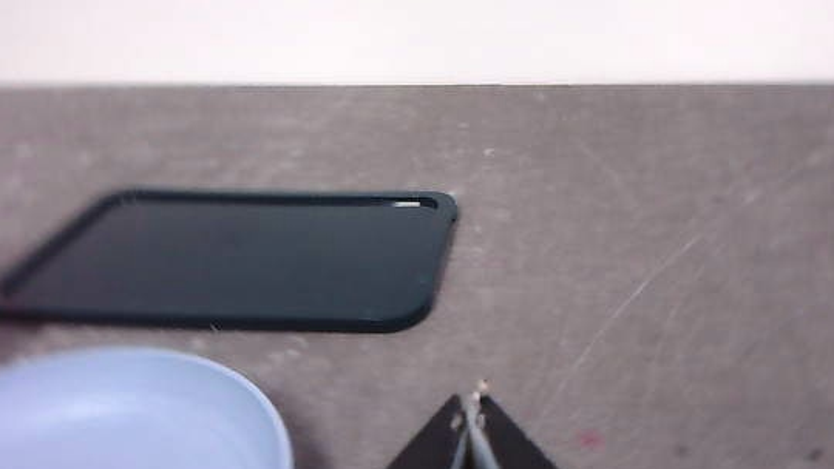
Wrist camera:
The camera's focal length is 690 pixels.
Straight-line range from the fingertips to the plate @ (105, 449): 25 cm.
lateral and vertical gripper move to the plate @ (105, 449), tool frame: Left 16 cm / down 11 cm.
